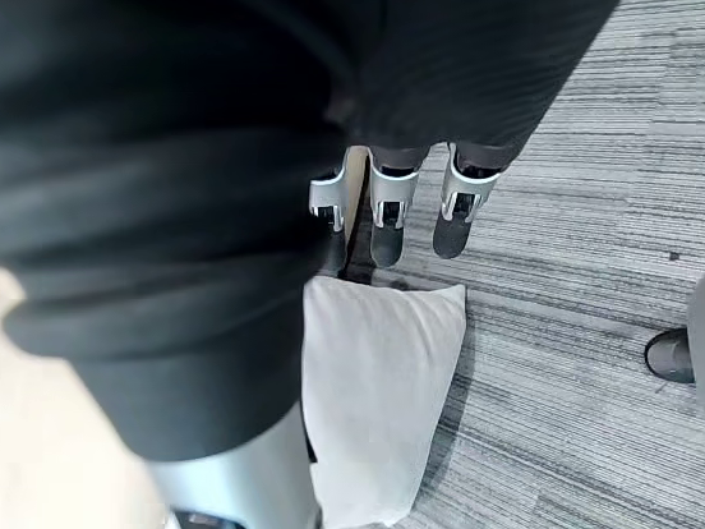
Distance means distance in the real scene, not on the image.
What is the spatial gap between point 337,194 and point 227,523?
0.107m

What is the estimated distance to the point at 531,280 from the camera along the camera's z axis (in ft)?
1.796

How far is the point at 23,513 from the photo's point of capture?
1.833 ft

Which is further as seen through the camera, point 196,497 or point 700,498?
point 700,498

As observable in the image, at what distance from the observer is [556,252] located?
534 mm

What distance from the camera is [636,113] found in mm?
499

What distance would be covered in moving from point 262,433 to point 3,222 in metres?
0.047

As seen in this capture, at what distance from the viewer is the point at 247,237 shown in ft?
0.176

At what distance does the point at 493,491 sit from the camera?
54.7 centimetres

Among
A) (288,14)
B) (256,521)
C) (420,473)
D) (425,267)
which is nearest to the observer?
(288,14)

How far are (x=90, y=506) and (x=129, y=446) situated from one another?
20.47 inches

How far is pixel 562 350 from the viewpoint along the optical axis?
516mm

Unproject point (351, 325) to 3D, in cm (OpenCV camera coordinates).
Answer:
(0.0, 7.1, 44.2)

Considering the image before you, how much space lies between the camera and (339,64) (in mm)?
57

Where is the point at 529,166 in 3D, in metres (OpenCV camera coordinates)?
(0.257, -0.140, 0.565)

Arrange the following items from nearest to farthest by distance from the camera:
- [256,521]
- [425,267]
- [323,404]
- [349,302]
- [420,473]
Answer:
[256,521]
[323,404]
[349,302]
[420,473]
[425,267]

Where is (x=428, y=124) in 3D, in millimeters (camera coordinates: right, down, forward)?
(17, -30, 86)

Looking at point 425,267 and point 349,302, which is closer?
point 349,302

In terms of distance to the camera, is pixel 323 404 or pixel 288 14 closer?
pixel 288 14

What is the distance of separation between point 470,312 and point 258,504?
22.11 inches

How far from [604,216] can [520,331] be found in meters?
0.187

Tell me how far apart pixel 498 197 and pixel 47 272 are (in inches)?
23.81

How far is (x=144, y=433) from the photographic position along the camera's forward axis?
0.061 m
